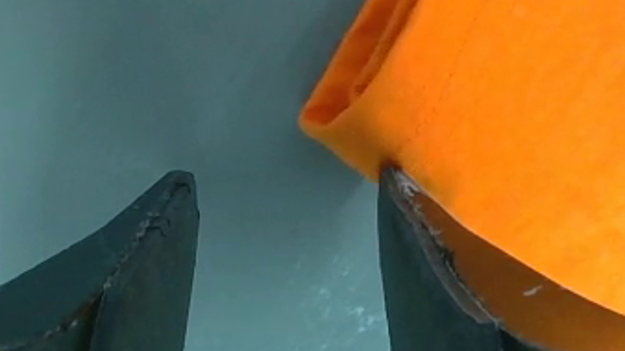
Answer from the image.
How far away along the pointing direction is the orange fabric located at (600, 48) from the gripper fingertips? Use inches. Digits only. 1.1
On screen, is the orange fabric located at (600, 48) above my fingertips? yes
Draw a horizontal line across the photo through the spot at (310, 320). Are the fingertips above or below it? above
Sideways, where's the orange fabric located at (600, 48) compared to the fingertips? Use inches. 2.7 to the right
